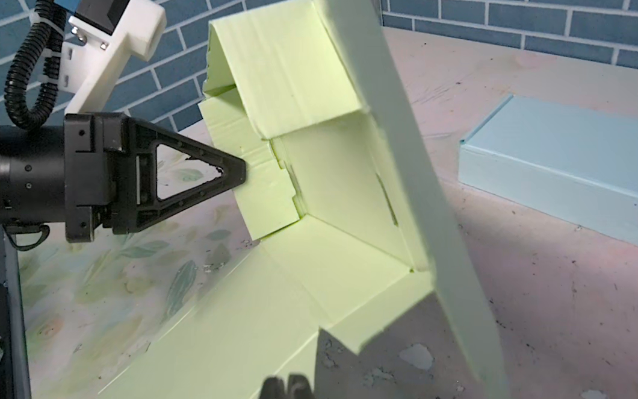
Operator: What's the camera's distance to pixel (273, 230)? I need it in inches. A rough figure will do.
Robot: around 11 in
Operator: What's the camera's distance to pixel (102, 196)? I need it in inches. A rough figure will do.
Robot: around 8 in
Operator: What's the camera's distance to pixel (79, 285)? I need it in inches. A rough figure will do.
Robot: around 16 in
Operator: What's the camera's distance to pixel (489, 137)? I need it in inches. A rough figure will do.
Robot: around 16 in
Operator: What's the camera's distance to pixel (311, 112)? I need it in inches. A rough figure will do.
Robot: around 5 in
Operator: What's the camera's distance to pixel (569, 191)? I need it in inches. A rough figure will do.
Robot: around 14 in
